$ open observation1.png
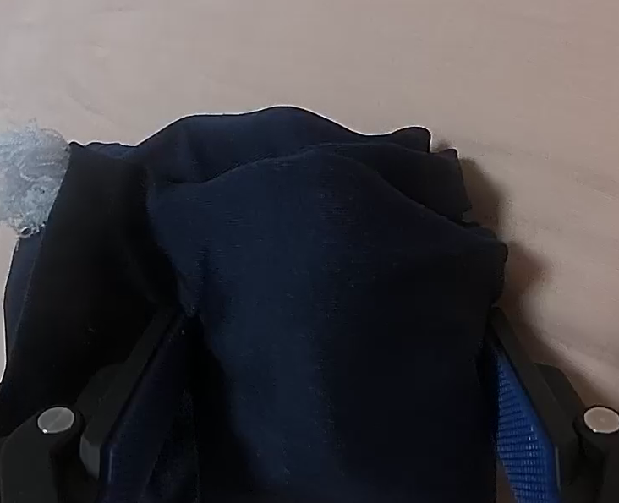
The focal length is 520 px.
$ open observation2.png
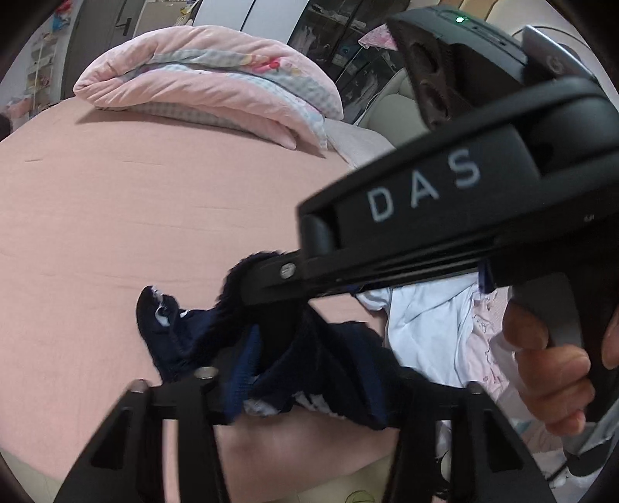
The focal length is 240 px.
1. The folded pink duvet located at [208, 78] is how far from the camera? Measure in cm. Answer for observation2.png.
48.7 cm.
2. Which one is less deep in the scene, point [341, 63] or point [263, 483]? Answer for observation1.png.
Point [263, 483].
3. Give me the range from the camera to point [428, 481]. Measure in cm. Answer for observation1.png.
9.0 cm.
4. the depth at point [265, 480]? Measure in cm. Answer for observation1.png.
9.3 cm.
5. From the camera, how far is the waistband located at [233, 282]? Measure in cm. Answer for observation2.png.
10.1 cm.
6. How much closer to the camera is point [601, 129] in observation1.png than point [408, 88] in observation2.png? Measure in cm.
96.0 cm.
